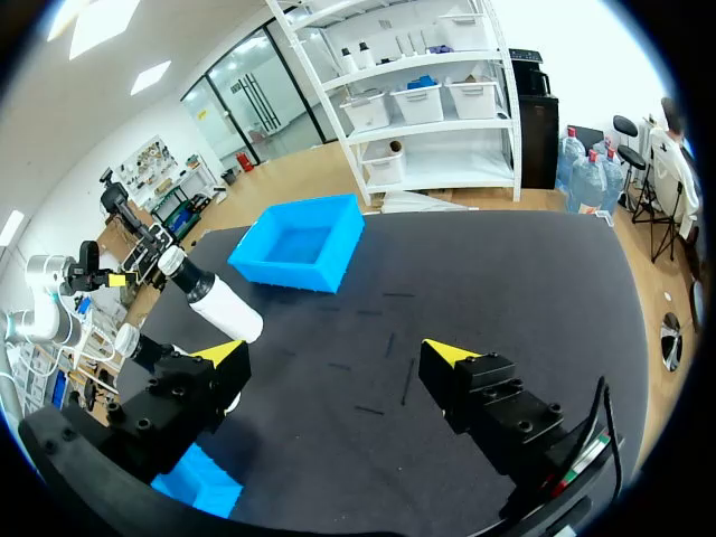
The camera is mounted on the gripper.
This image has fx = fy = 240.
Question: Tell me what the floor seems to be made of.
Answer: Wood or wood-look laminate

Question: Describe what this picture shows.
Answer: A fisheye view from a gripper with yellow-tipped black fingers shows a dark table holding blue bins and black-and-white bottles, in a bright room with a white shelf, a robot arm and large water jugs.

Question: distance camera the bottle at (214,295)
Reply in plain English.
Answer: That's 0.29 m.

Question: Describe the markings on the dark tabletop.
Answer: Short, dark straight lines

